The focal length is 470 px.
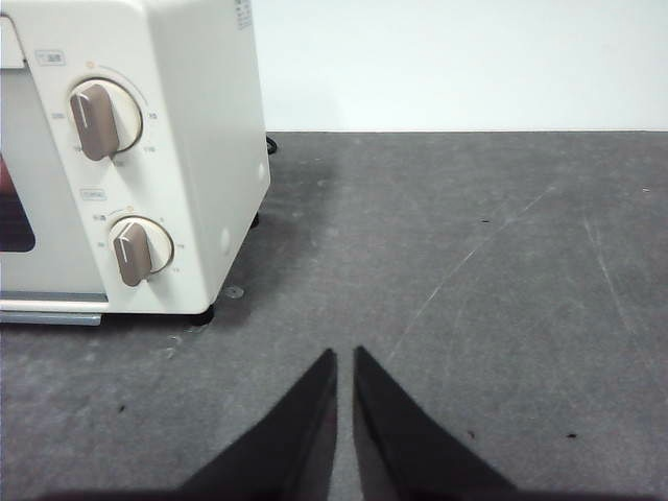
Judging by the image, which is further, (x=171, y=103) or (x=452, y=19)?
(x=452, y=19)

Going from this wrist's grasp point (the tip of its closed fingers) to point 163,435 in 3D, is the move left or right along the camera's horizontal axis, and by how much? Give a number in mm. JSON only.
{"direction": "left", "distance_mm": 97}

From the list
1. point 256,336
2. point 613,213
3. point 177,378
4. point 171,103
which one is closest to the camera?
point 171,103

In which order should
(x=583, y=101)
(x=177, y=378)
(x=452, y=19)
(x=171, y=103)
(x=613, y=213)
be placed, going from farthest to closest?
1. (x=583, y=101)
2. (x=452, y=19)
3. (x=613, y=213)
4. (x=177, y=378)
5. (x=171, y=103)

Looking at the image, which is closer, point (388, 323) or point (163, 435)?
point (163, 435)

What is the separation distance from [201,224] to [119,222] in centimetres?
4.4

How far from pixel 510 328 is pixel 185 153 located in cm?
23.7

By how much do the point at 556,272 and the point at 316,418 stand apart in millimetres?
346

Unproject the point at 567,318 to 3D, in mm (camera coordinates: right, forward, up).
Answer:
(158, 332, -49)

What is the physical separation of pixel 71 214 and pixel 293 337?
0.154m

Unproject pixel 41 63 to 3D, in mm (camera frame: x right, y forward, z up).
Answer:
(-143, 224, 89)

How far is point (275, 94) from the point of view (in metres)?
0.686

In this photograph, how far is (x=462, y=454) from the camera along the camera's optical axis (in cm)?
7.3

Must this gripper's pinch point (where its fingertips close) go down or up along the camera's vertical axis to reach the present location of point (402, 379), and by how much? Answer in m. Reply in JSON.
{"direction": "down", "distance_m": 0.049}

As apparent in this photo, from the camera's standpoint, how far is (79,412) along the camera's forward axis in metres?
0.268

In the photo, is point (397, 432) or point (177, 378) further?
point (177, 378)

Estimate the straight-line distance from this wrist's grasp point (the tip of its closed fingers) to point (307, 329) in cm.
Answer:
20.6

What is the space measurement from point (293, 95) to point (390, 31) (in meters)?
0.160

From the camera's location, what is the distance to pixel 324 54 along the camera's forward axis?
0.654 metres

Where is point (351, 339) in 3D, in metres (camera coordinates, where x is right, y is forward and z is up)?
(0.006, 0.317, -0.061)

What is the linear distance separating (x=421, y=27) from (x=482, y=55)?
93 mm

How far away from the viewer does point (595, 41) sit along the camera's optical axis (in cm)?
62.9

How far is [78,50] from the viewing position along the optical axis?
0.220 meters

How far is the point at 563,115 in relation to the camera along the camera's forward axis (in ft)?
2.235

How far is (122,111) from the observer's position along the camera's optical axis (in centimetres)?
23.2

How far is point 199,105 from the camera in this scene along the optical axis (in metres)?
0.272

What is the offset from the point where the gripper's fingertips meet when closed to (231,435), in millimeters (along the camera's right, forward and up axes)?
(-61, 131, -71)
